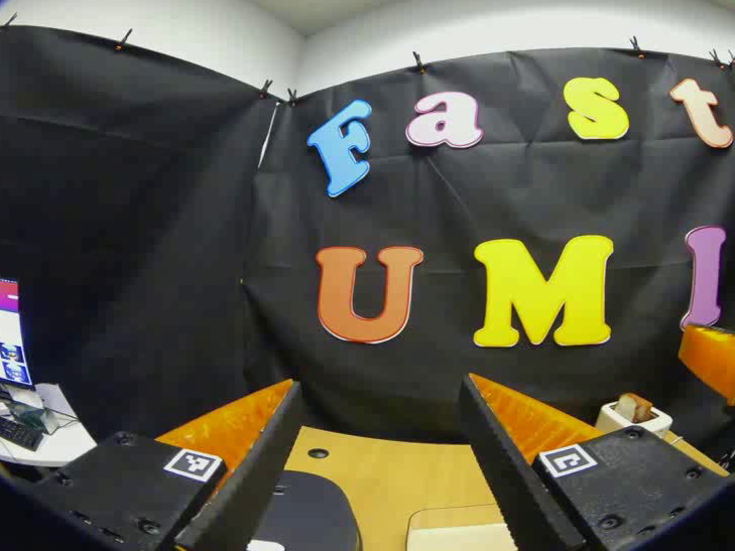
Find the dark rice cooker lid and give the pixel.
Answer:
(307, 521)

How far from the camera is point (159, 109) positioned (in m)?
0.72

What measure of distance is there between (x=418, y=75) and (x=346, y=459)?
127.3 centimetres

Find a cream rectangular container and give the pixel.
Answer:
[454, 542]

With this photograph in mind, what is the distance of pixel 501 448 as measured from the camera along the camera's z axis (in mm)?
85

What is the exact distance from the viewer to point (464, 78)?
0.75 metres

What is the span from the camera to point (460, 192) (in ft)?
2.42

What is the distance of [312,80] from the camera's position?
1254mm

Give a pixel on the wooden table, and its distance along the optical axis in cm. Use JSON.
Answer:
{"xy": [388, 488], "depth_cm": 51.8}

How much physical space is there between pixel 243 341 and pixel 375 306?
53.0 centimetres

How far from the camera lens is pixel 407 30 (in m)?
1.01

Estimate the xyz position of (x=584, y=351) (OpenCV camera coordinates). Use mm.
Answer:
(457, 197, 553)

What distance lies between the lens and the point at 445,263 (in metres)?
0.76

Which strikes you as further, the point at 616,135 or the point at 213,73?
the point at 213,73

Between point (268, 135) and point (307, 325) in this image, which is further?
point (268, 135)

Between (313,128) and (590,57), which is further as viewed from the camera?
(313,128)

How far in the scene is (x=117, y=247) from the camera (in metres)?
0.72

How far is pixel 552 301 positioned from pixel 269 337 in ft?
2.72

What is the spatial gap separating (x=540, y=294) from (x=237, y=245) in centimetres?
94.6

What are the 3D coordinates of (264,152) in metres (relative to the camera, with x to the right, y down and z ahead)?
(-0.407, -0.531, 1.108)
